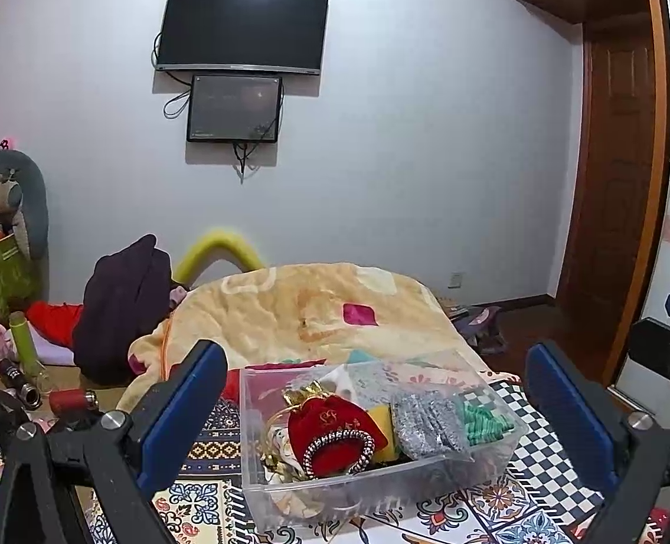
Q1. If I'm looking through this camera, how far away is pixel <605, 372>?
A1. Roughly 1.23 m.

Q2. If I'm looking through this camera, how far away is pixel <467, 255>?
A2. Roughly 2.02 m.

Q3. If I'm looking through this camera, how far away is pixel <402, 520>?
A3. Roughly 0.28 m.

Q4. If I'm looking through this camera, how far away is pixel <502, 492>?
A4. Roughly 0.29 m.

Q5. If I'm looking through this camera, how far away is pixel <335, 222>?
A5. Roughly 1.75 m.

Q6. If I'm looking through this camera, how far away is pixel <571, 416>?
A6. Roughly 0.09 m.

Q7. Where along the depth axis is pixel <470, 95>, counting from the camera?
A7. Roughly 1.70 m.

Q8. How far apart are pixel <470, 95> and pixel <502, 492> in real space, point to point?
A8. Roughly 1.92 m.

